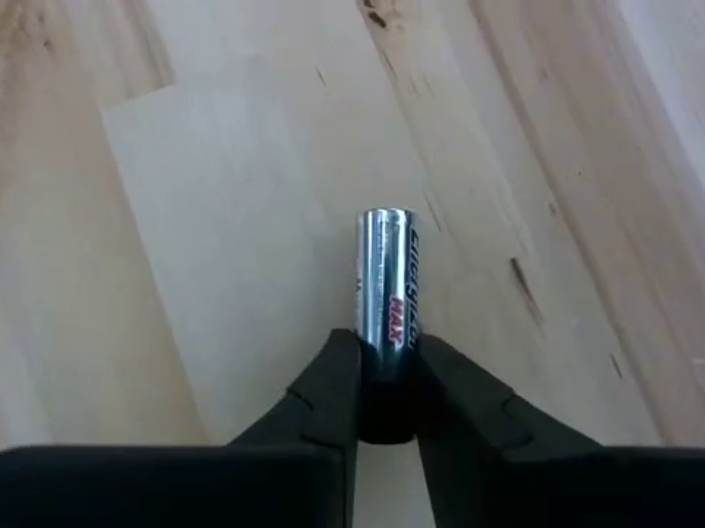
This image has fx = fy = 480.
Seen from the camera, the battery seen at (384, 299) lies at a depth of 3.6 in.
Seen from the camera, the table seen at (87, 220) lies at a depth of 3.9 in.
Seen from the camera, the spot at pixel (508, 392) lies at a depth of 2.9 in.
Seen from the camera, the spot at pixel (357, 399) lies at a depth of 3.0 in.
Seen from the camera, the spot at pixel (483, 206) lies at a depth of 4.1 in.
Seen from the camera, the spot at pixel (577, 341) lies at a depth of 4.1 in.
